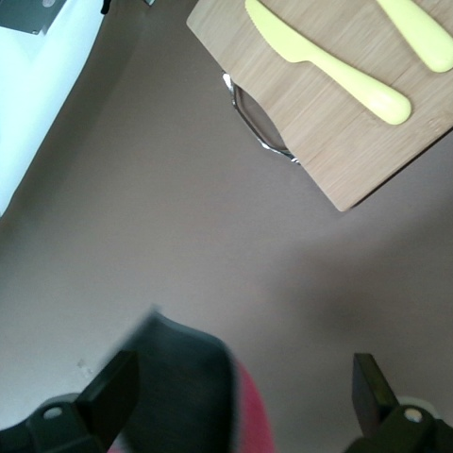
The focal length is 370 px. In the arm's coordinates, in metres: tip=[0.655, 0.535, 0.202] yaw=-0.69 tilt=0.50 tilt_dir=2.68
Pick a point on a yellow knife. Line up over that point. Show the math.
Yellow knife: pixel (385, 101)
Going straight down, the gripper lands at: (360, 250)
Offset right in the picture ≈ 0.018 m
Offset up in the picture ≈ 0.125 m
Picture right, in the arm's axes = (cos(yaw), sin(yaw)) = (cos(-0.69), sin(-0.69)) = (0.771, -0.637)
Picture up, in the arm's axes = (-sin(yaw), cos(yaw)) = (0.637, 0.771)
Move = offset right × picture right + offset up × picture up = 0.018 × (0.771, -0.637) + 0.125 × (0.637, 0.771) = (0.094, 0.085) m
Target = tip + move = (0.655, 0.535) + (0.094, 0.085) = (0.749, 0.620) m
Length of the move = √(0.094² + 0.085²) = 0.127 m
Lined up before moving (within 0.02 m)? 0.127 ≥ 0.02, so no
